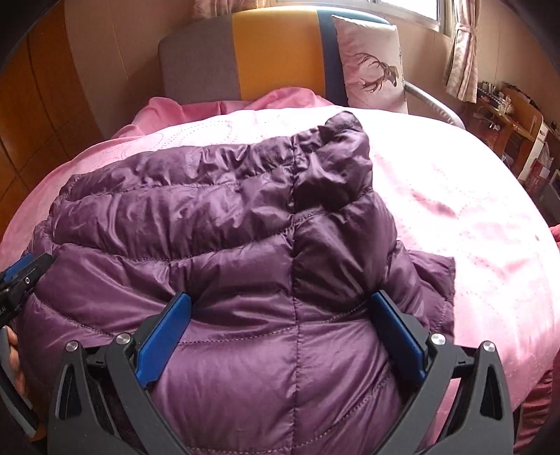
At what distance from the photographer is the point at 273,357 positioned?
0.090 meters

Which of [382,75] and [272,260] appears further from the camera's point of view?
[382,75]

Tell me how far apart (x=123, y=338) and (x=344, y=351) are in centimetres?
9.8

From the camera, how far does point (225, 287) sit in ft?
0.362

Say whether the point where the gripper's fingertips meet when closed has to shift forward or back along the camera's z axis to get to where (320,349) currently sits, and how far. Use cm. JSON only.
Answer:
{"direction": "back", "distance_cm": 3.7}

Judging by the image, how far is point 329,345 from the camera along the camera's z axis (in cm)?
9.4

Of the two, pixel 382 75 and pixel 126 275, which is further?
pixel 382 75

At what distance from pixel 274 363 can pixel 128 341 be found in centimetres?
6.5

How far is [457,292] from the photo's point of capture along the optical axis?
0.480ft

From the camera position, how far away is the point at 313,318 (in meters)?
0.106

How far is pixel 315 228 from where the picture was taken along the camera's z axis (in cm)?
11.5

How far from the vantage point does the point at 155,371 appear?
0.064 metres

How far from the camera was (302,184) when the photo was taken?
0.126m

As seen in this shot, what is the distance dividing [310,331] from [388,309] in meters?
0.040

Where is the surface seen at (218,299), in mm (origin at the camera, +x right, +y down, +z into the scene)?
(-34, 35, 110)

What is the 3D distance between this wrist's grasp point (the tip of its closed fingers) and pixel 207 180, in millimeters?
94

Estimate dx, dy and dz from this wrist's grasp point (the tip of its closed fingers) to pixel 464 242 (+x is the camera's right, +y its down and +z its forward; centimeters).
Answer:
(20.3, -2.8, 5.0)

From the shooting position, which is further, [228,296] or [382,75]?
[382,75]

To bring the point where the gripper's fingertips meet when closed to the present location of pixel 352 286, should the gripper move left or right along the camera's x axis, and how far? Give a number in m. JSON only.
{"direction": "right", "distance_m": 0.036}

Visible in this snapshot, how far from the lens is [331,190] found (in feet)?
0.398

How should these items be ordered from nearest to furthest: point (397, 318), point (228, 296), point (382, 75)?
1. point (397, 318)
2. point (228, 296)
3. point (382, 75)

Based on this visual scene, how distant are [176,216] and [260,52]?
95.9 centimetres

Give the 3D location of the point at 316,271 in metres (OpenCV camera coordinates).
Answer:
(0.018, 0.019, 0.110)

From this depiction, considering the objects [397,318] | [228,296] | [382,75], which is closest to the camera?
[397,318]

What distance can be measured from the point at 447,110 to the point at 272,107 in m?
0.692

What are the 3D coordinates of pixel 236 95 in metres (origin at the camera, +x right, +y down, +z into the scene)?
(-0.206, -0.624, 0.817)

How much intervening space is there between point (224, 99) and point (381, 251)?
0.997 meters
